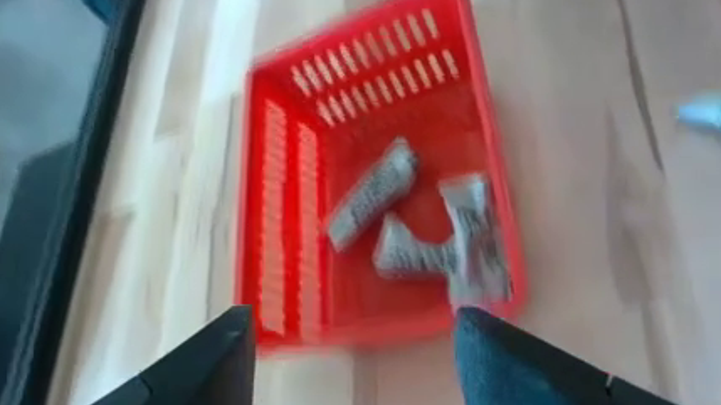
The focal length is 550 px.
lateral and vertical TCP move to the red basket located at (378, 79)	right: 25 mm, up: 36 mm
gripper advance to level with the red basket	186 mm
